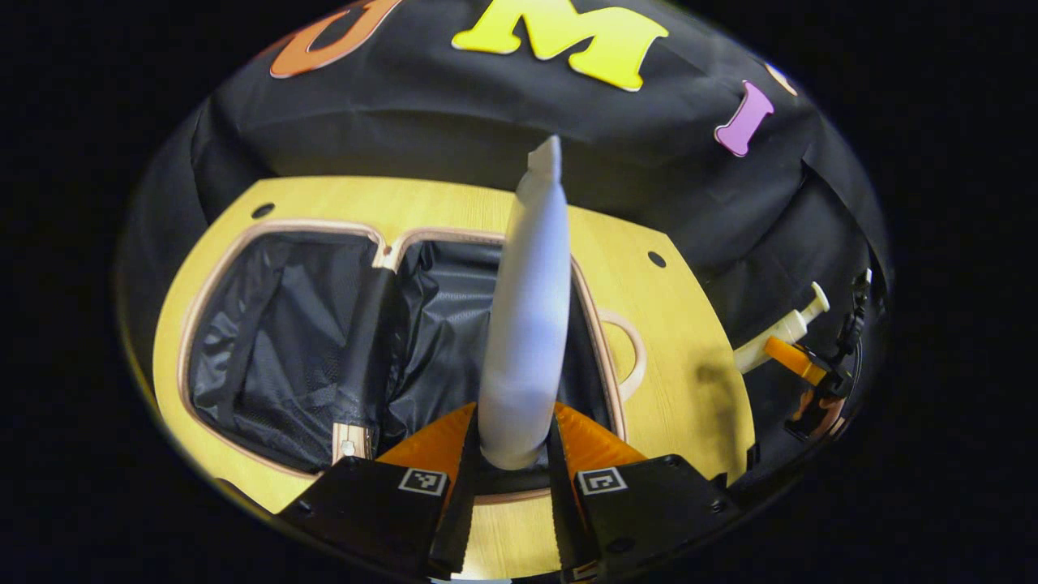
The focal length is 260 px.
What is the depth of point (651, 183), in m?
0.478
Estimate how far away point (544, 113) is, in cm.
33.4
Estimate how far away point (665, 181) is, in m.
0.468
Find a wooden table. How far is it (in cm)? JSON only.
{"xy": [697, 389], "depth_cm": 32.3}
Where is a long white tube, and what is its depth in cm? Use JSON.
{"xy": [531, 316], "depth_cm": 8.9}
